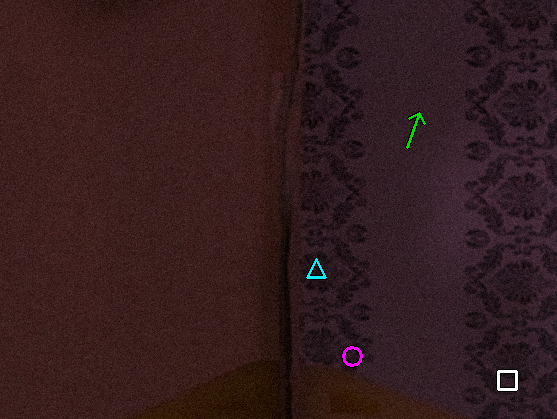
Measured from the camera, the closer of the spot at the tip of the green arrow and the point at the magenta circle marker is the spot at the tip of the green arrow.
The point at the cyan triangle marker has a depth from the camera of 0.51 metres.
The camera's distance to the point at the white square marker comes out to 0.51 metres.
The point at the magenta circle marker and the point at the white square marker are 0.11 metres apart.
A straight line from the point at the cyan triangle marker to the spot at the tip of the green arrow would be 0.13 metres long.
